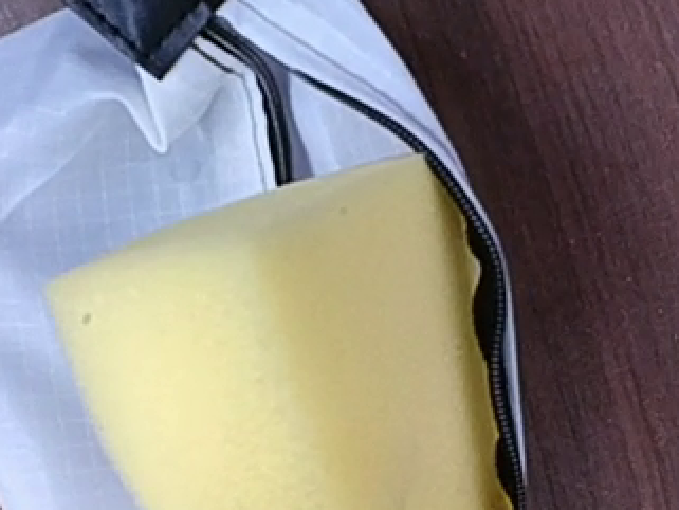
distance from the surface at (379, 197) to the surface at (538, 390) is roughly 127 mm
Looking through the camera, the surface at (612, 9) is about 191 mm away.
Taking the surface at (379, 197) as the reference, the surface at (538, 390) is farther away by 105 mm.
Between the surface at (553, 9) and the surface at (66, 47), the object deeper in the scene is the surface at (553, 9).
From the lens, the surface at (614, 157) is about 197 mm away.
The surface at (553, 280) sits 201 mm from the camera.
